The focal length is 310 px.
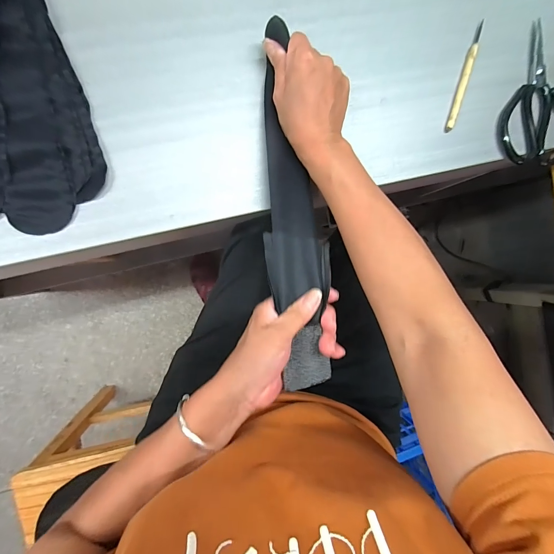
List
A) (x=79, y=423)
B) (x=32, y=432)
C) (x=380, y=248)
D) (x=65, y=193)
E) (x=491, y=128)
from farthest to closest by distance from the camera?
(x=32, y=432) > (x=79, y=423) > (x=491, y=128) > (x=65, y=193) > (x=380, y=248)

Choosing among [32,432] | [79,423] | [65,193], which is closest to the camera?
[65,193]

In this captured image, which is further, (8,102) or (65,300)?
(65,300)

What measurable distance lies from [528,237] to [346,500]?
1.200 m

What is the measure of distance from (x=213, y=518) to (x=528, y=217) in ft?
4.192

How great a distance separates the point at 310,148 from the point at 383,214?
10.1 centimetres

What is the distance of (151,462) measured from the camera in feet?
0.945

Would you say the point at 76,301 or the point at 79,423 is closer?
the point at 79,423

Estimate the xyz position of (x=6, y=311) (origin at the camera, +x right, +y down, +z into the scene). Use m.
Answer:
(-0.799, 0.102, 0.923)

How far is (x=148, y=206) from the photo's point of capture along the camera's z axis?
13.72 inches

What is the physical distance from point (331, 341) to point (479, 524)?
0.518 ft

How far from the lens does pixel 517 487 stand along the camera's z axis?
0.593 feet

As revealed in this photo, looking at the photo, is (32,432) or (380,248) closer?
(380,248)

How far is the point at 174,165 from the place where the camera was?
349 mm

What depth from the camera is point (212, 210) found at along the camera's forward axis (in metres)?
0.360

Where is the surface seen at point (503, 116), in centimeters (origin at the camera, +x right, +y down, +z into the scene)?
(29.3, -20.7, 40.4)

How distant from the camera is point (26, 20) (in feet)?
0.998

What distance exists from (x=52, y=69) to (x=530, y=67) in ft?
1.864

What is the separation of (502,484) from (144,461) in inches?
11.03

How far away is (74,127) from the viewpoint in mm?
322

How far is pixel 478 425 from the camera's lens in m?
0.210

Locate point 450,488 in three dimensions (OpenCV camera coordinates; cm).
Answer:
(11.8, 14.4, 21.2)

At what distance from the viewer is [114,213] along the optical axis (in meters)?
0.342
